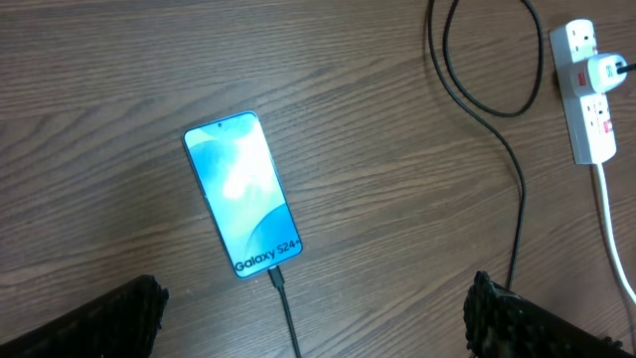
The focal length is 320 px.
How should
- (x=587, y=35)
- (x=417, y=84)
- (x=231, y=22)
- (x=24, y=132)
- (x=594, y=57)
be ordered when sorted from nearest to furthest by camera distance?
(x=24, y=132) < (x=231, y=22) < (x=417, y=84) < (x=594, y=57) < (x=587, y=35)

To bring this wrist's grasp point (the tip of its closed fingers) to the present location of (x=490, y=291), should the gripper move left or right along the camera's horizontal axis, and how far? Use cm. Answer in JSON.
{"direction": "right", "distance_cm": 4.8}

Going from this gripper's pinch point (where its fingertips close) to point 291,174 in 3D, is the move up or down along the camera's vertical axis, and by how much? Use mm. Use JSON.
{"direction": "up", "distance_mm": 39}

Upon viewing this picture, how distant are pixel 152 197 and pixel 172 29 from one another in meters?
0.163

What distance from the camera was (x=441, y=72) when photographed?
1.342 feet

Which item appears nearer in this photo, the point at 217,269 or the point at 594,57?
the point at 217,269

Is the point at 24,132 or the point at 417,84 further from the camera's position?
the point at 417,84

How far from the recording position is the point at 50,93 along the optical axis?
279 millimetres

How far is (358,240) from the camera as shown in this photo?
0.374 m

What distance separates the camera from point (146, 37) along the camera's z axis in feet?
0.991

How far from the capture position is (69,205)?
28.4cm

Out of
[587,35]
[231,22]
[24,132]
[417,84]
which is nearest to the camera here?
[24,132]

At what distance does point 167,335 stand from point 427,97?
0.390 meters

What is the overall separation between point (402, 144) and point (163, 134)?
0.865 feet

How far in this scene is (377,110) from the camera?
37.9 cm

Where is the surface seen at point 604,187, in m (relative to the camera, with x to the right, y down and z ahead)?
(0.442, 0.012, 0.494)

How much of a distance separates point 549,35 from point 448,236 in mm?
335

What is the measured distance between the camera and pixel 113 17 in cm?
29.4

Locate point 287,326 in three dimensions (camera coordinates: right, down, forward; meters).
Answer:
(-0.034, 0.158, 0.348)

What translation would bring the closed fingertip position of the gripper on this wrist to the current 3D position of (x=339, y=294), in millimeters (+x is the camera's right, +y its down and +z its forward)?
(24, 97, 271)

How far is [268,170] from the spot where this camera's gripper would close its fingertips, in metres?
0.245

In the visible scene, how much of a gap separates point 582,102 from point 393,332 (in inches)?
16.34

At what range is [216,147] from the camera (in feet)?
1.032

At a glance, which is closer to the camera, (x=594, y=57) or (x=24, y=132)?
(x=24, y=132)

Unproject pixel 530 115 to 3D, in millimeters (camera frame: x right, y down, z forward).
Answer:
(302, -91, 457)

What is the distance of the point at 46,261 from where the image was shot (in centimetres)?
27.8

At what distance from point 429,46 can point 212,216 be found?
32.4 centimetres
